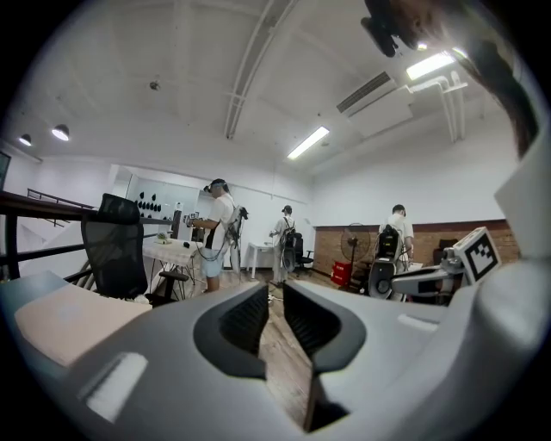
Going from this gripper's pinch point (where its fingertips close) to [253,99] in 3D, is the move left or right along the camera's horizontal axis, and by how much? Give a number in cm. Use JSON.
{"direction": "left", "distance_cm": 44.6}

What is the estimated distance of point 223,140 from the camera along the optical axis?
2.991m

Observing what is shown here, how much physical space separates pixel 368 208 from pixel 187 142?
4535mm

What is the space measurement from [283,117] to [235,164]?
5.382 ft

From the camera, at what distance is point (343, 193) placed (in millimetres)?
3135

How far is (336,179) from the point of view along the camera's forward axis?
3389mm

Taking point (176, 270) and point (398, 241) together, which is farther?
point (176, 270)

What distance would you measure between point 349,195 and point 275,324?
10.083 ft

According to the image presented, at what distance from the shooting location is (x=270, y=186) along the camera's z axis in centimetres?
355.6

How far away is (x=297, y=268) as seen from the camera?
11.930 ft

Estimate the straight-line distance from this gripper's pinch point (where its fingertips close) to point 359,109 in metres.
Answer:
2.298

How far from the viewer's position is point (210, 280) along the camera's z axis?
1349 millimetres

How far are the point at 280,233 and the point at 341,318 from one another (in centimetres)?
252.9

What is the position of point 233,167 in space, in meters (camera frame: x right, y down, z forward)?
(-1.133, -1.314, 3.113)

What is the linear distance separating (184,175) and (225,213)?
2.293 m

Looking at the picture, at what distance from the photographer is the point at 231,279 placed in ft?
7.750

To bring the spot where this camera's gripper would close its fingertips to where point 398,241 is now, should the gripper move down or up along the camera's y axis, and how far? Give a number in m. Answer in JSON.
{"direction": "down", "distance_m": 0.247}

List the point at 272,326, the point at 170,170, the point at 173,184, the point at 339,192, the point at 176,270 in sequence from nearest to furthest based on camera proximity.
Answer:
1. the point at 272,326
2. the point at 176,270
3. the point at 170,170
4. the point at 339,192
5. the point at 173,184

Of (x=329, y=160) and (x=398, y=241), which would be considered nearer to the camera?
(x=398, y=241)

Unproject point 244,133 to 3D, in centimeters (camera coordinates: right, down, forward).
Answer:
(-86.3, -218.8, 291.0)

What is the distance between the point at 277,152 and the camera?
3557mm

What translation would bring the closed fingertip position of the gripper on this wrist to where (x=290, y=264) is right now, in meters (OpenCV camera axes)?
(0.251, 0.893, 2.439)

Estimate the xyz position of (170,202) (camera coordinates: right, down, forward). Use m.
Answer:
(-3.793, -0.553, 3.780)

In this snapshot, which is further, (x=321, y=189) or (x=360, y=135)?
(x=321, y=189)

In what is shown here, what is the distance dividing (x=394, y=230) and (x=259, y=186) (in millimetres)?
3064

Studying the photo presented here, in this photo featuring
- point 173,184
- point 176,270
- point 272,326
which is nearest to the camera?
point 272,326

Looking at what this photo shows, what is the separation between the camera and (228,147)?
3059mm
